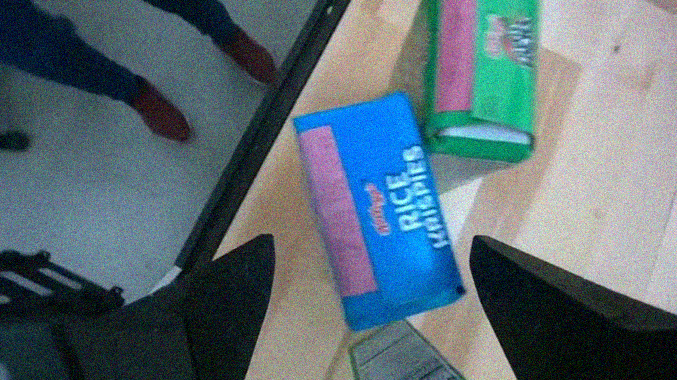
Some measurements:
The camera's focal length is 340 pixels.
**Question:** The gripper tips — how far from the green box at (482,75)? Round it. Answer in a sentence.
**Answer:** It measures 3 in.

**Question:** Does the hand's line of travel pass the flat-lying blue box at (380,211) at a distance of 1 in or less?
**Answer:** Yep

